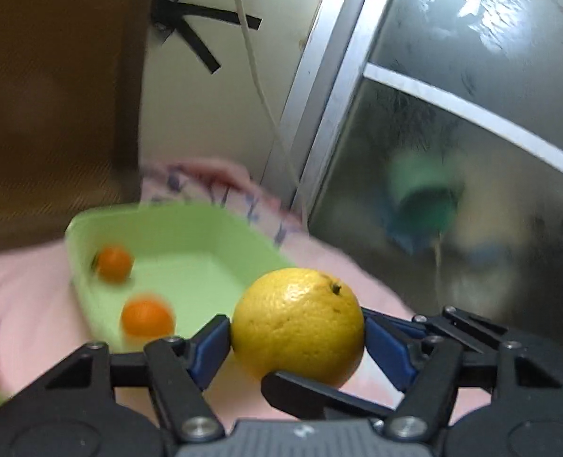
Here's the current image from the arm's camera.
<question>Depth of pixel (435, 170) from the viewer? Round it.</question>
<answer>Pixel (435, 170) is at a depth of 46 centimetres.</answer>
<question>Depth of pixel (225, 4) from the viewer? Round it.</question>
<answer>Pixel (225, 4) is at a depth of 40 centimetres.</answer>
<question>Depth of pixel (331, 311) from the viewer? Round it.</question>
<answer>Pixel (331, 311) is at a depth of 13 centimetres.</answer>
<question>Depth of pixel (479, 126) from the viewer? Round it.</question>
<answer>Pixel (479, 126) is at a depth of 40 centimetres.</answer>
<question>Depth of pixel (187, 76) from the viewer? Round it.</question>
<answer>Pixel (187, 76) is at a depth of 43 centimetres.</answer>
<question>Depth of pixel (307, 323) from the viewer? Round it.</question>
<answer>Pixel (307, 323) is at a depth of 12 centimetres.</answer>
